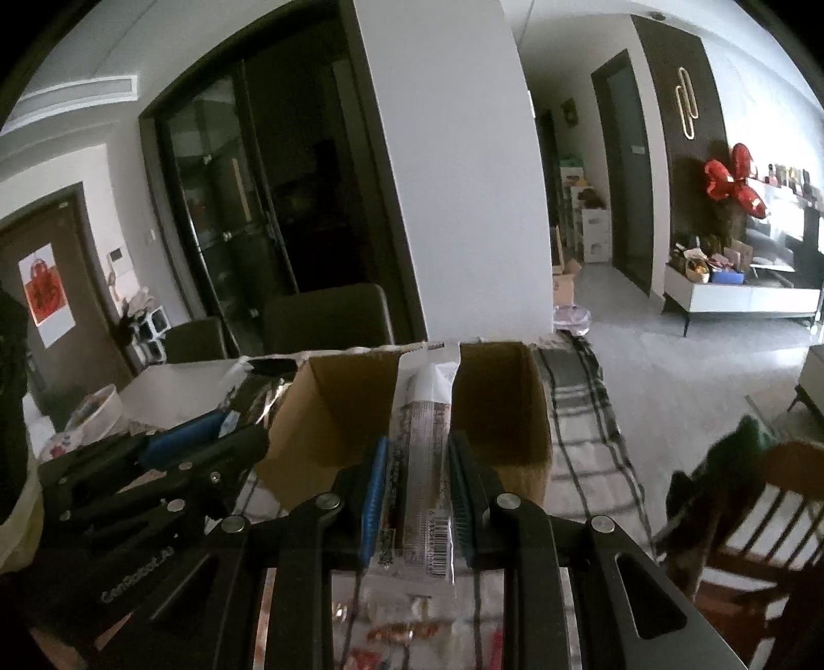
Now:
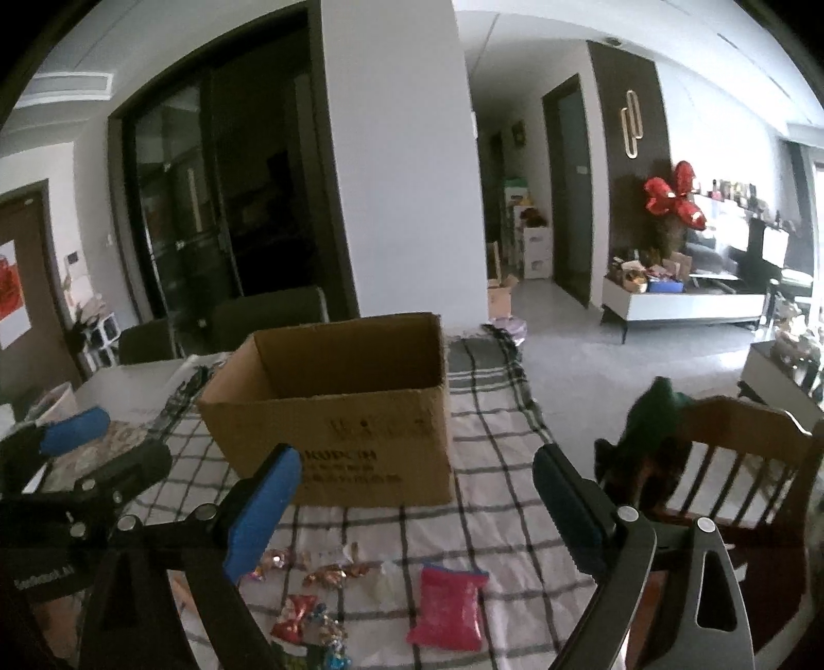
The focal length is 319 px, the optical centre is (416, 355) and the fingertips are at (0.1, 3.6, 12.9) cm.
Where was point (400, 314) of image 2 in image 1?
[485, 342]
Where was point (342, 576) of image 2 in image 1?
[409, 636]
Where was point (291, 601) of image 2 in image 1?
[353, 659]
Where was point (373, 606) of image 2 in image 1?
[440, 666]
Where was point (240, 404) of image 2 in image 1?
[302, 445]
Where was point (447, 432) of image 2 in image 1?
[543, 499]
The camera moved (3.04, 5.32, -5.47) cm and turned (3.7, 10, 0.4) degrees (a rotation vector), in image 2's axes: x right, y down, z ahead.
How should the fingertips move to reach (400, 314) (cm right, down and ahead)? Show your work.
In image 1: (485, 342)
Lens distortion: small
With the camera's turn undone = (485, 342) rotated by (-3.7, -10, -0.4) degrees = (428, 362)
Disparity in y = 362 - 314 = 48 px
Pixels from centre = 362 - 355 = 7 px
Depth = (focal length * move down - pixels from centre * move ahead) / disparity = (319 * 5.32 - 7 * (-5.47)) / 48 = (1697.08 - (-38.29)) / 48 = 1735.37 / 48 = 36.2 cm
Right of the camera = (x - centre x) * depth / focal length = (400 - 416) * 36.2 / 319 = -1.8 cm
Down from the camera = (y - centre y) * depth / focal length = (314 - 355) * 36.2 / 319 = -4.7 cm
From the fingertips = (right, down, depth) - fingertips = (-1.8, -4.7, 36.2) - (0.1, 3.6, 12.9) = (-1.9, -8.3, 23.3) cm
Would the fingertips close on that exact spot? no
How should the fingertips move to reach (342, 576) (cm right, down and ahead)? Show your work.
In image 1: (409, 636)
Lens distortion: too large to triangulate
Depth by eye ~ 22.3 cm
Right of the camera ~ -6.5 cm
Down from the camera ~ 19.3 cm
From the fingertips = (right, down, depth) - fingertips = (-6.5, 19.3, 22.3) - (0.1, 3.6, 12.9) = (-6.6, 15.7, 9.4) cm
Would the fingertips close on that exact spot? no
